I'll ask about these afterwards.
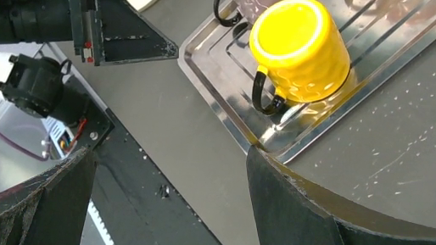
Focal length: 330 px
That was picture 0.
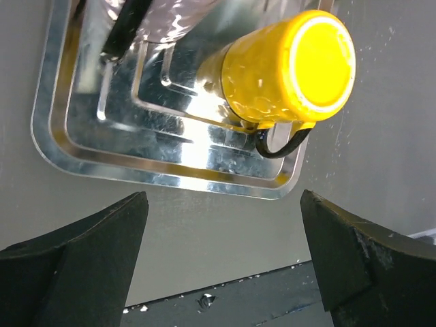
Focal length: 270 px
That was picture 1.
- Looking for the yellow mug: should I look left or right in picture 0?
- Right.
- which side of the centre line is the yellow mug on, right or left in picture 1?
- Right.
